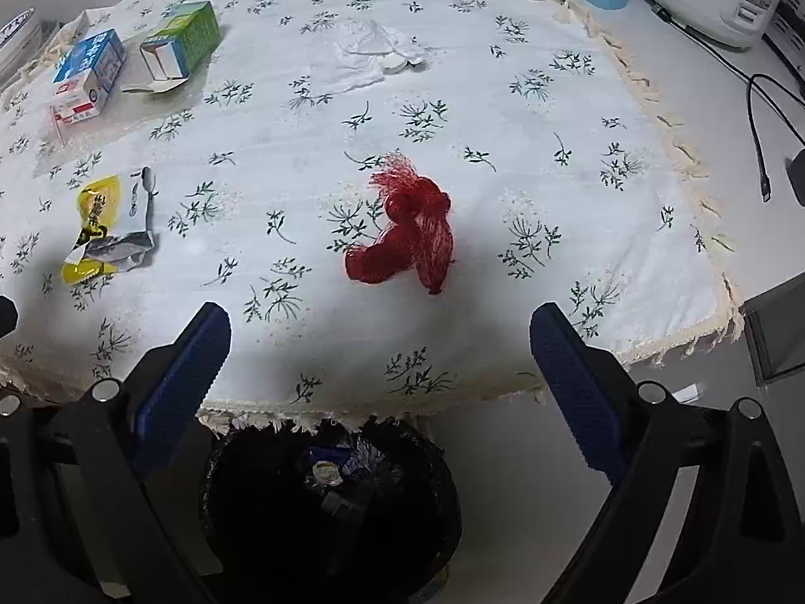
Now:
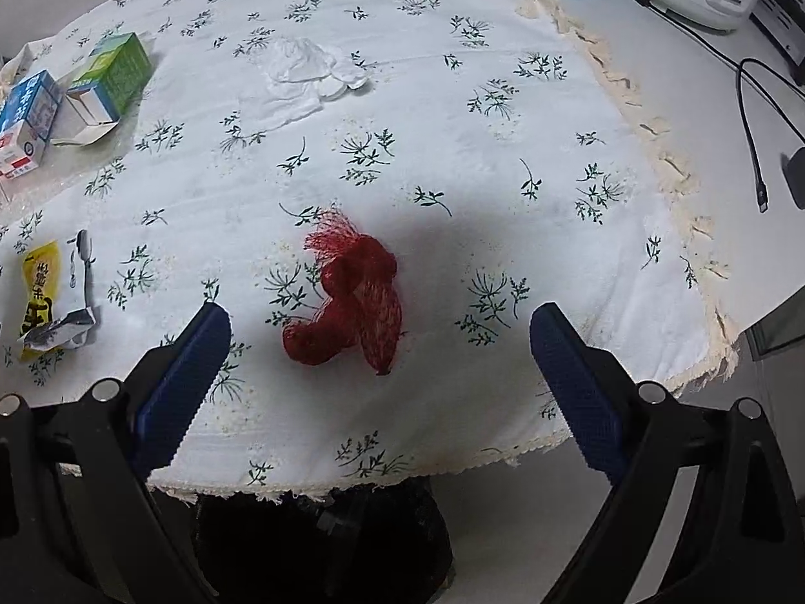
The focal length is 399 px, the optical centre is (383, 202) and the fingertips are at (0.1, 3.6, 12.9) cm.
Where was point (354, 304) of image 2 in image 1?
[412, 232]
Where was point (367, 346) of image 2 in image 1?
[422, 268]
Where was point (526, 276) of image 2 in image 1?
[558, 225]
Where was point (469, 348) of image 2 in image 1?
[509, 280]
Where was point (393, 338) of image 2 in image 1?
[444, 264]
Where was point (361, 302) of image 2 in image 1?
[420, 230]
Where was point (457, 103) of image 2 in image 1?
[501, 85]
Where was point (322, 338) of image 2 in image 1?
[382, 260]
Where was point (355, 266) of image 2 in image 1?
[415, 199]
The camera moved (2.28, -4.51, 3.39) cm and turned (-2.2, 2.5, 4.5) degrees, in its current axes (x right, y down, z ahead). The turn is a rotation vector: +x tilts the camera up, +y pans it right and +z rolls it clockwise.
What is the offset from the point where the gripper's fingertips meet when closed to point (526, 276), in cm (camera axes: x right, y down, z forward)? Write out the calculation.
Match in image 1: (558, 225)
Lens distortion: small
Corrected for the turn = (558, 225) rotated by (2.2, -2.5, -4.5) degrees = (538, 197)
Shift in y = 197 - 276 = -79 px
Pixels from centre = 197 - 202 = -5 px
Depth = (focal length * move down - pixels from centre * move ahead) / shift = (399 * (-4.51) - (-5) * 3.39) / (-79) = (-1799.49 - (-16.95)) / (-79) = -1782.54 / (-79) = 22.6 cm
Right of the camera ≈ 8.5 cm
Down from the camera ≈ 4.4 cm
Offset = (right, down, depth) - fingertips = (8.5, 4.4, 22.6) - (0.1, 3.6, 12.9) = (8.4, 0.8, 9.7) cm
If I closed now, would that point be between the fingertips? no
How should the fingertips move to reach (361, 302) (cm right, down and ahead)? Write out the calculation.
Match in image 1: (420, 230)
Lens distortion: small
Corrected for the turn = (420, 230) rotated by (2.2, -2.5, -4.5) degrees = (404, 212)
Shift in y = 212 - 302 = -90 px
Pixels from centre = 212 - 202 = 10 px
Depth = (focal length * move down - pixels from centre * move ahead) / shift = (399 * (-4.51) - 10 * 3.39) / (-90) = (-1799.49 - 33.9) / (-90) = -1833.39 / (-90) = 20.4 cm
Right of the camera = (x - centre x) * depth / focal length = (361 - 383) * 20.4 / 399 = -1.1 cm
Down from the camera = (y - centre y) * depth / focal length = (302 - 202) * 20.4 / 399 = 5.1 cm
Offset = (right, down, depth) - fingertips = (-1.1, 5.1, 20.4) - (0.1, 3.6, 12.9) = (-1.2, 1.5, 7.5) cm
If I closed now, would that point be between the fingertips? no
